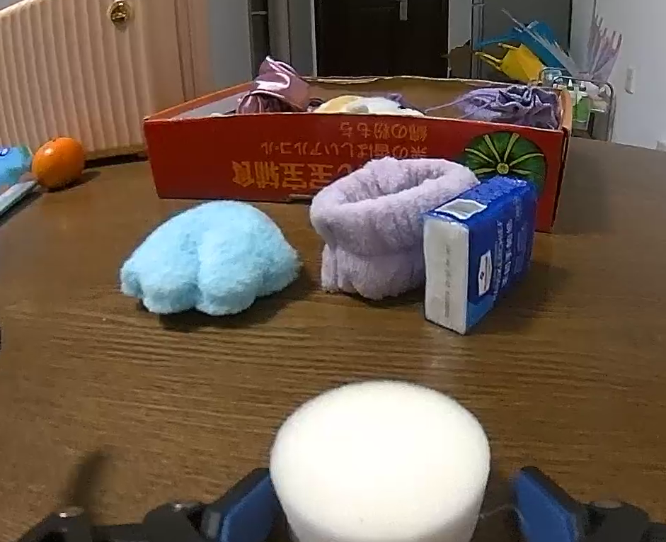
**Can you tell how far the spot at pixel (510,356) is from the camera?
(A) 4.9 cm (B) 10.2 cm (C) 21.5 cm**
C

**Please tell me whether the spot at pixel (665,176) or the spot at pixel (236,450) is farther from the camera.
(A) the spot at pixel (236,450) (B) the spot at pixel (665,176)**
B

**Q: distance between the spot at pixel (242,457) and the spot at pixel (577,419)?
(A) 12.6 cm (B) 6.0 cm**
A

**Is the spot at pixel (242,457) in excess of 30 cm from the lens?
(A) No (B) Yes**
A

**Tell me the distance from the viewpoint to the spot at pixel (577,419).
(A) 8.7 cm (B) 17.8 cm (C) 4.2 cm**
B

